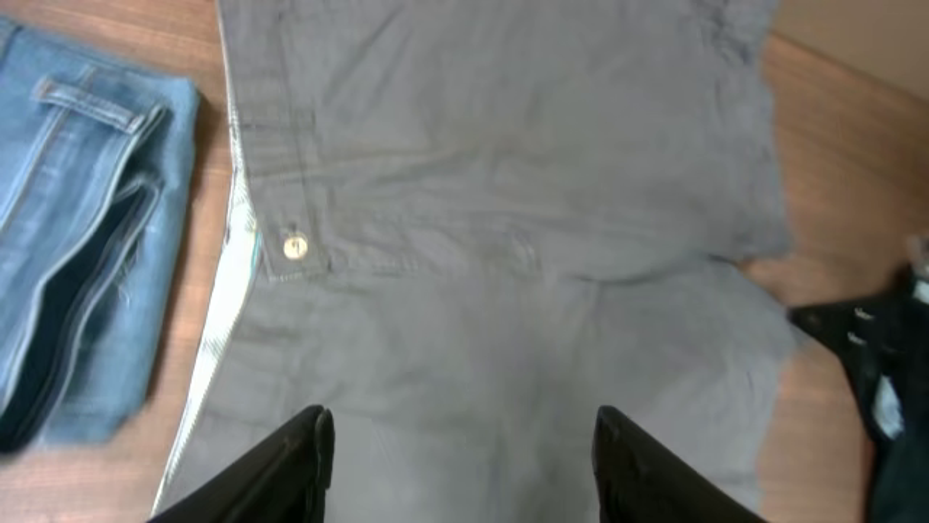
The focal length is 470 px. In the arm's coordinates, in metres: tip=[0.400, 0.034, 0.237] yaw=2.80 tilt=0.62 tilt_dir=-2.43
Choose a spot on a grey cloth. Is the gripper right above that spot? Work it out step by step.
Grey cloth: pixel (508, 150)
Going straight down, the gripper lands at: (343, 335)
Error right in the picture ≈ 0.125 m
Error up in the picture ≈ 0.146 m
Picture right, in the arm's axes = (cos(yaw), sin(yaw)) = (cos(2.80), sin(2.80)) = (-0.942, 0.335)
Picture up, in the arm's axes = (-sin(yaw), cos(yaw)) = (-0.335, -0.942)
Move = error right * picture right + error up * picture up = 0.125 * (-0.942, 0.335) + 0.146 * (-0.335, -0.942) = (-0.167, -0.096) m
Goal = tip + move = (0.400, 0.034) + (-0.167, -0.096) = (0.233, -0.062) m
Length of the move = sqrt((-0.167)^2 + (-0.096)^2) = 0.193 m
Lined up (within 0.02 m)? 0.193 >= 0.02, so no
